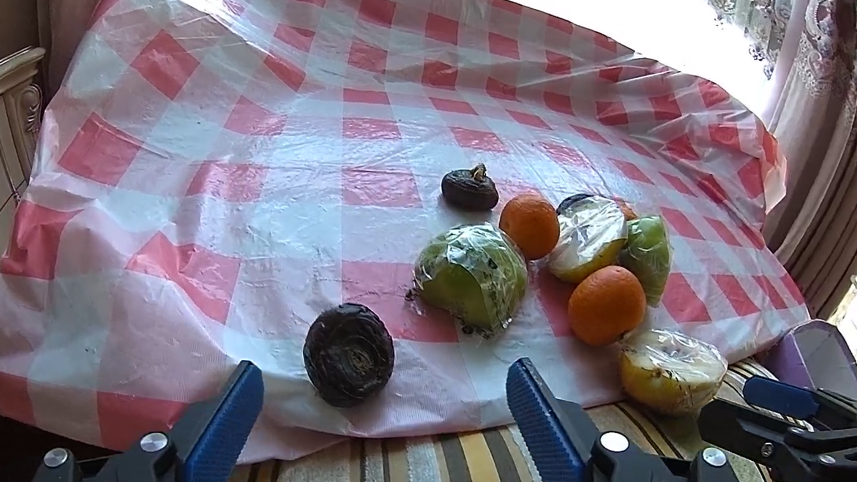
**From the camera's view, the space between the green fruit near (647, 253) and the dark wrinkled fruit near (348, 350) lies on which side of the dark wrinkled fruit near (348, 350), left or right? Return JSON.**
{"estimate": "right"}

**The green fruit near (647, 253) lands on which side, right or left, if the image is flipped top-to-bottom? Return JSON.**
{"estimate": "right"}

